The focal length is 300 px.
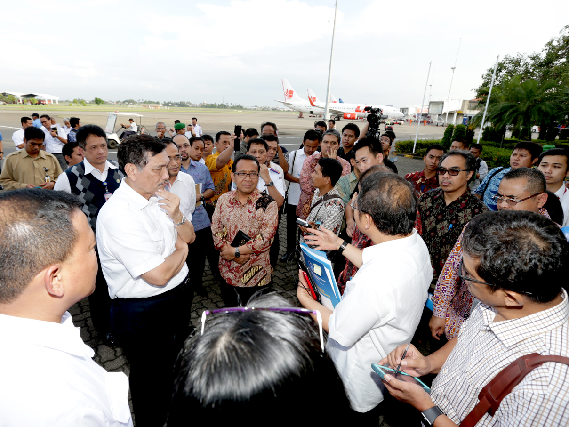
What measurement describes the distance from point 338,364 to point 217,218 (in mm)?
1815

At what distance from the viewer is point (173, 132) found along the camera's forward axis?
455 inches

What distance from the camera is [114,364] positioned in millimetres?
2966

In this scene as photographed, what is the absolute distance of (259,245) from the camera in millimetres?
2920

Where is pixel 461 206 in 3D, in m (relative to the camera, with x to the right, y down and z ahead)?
(1.72, -0.07, 3.08)

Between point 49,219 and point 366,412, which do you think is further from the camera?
point 366,412

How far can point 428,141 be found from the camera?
21536 mm

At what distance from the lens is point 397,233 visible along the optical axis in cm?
179

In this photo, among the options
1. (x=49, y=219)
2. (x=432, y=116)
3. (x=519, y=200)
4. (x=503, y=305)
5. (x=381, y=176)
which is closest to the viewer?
(x=49, y=219)

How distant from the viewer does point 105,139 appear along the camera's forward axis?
3.44m

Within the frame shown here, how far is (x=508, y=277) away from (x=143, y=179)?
83.6 inches

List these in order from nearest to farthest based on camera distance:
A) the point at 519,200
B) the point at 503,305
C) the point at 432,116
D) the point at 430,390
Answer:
the point at 503,305, the point at 430,390, the point at 519,200, the point at 432,116

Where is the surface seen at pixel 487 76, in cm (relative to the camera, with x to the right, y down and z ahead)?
(2316, -1589, 3604)

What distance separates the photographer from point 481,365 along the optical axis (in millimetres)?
1385

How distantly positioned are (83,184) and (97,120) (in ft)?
117

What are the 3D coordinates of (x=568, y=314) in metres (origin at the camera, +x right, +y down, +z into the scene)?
(1.09, 0.39, 1.26)

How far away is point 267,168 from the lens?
4296mm

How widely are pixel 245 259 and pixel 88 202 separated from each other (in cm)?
194

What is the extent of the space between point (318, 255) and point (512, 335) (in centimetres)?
98

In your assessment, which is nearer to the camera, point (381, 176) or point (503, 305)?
point (503, 305)

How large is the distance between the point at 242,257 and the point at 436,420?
6.27 ft

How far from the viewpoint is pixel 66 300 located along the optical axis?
1057mm

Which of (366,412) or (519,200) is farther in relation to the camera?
(519,200)
